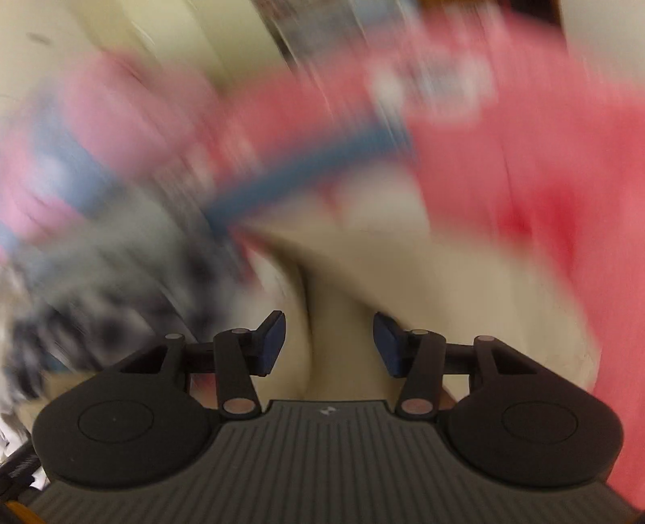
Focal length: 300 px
The spot at (544, 87) appears at a camera distance of 13.9 inches.
When the spot at (483, 135) and the spot at (121, 266) are compared by distance to the camera, the closer is the spot at (121, 266).
The spot at (199, 146) has a depth from the camera of 27.3 inches.
The z-distance from the camera to the spot at (94, 327) is 10.1 inches.
